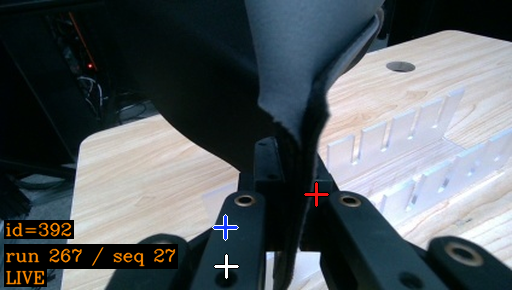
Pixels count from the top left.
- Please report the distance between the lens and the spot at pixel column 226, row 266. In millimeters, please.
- 53 mm.
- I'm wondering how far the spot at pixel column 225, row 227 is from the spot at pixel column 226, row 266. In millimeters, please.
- Looks like 12 mm.
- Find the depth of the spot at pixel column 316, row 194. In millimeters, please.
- Approximately 80 mm.
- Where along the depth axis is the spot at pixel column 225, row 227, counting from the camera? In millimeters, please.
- Close to 64 mm.
